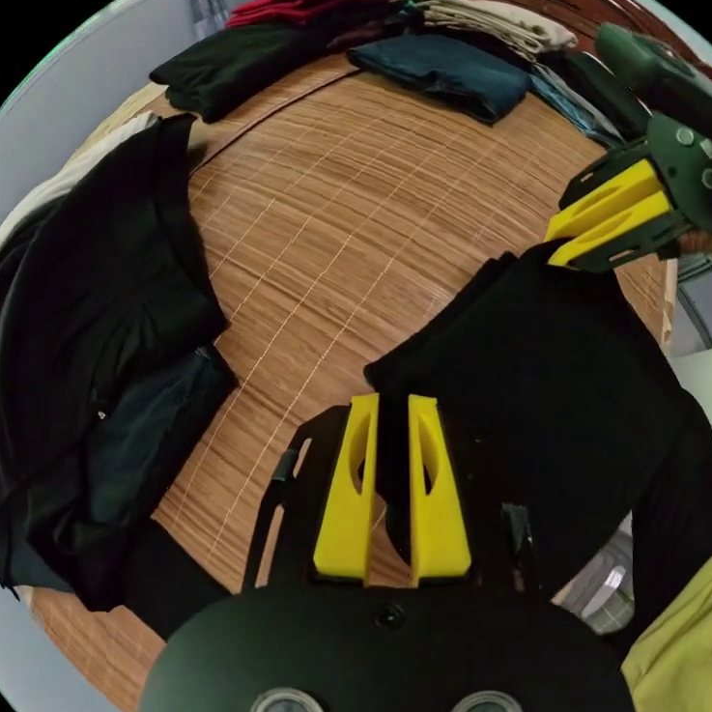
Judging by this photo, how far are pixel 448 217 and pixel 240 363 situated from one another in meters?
0.361

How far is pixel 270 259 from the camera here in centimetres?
37.1

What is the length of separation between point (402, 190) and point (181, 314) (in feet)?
1.177

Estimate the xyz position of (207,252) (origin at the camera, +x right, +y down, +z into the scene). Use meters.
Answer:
(-0.229, -0.165, 0.381)

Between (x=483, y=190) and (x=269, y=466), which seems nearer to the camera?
(x=269, y=466)

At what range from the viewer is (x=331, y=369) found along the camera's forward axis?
1.084 ft

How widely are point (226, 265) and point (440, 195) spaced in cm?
33.8

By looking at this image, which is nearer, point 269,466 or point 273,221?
point 269,466

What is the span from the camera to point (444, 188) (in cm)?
39.3

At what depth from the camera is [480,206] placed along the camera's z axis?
1.255 ft

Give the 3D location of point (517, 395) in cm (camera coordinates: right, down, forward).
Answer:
(17.6, 3.8, 26.3)

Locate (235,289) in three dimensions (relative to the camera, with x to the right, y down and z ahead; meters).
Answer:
(-0.168, -0.096, 0.363)

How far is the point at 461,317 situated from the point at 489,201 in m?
0.262

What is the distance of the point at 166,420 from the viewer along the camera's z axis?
0.278m

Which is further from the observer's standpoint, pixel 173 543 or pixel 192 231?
pixel 192 231

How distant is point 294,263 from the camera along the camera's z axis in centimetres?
36.7

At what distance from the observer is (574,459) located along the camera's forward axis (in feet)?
0.793

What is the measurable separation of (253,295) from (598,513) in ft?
1.798

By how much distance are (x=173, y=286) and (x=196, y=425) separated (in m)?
0.180

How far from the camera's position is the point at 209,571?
10.73 inches

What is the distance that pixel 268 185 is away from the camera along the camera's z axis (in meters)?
0.405
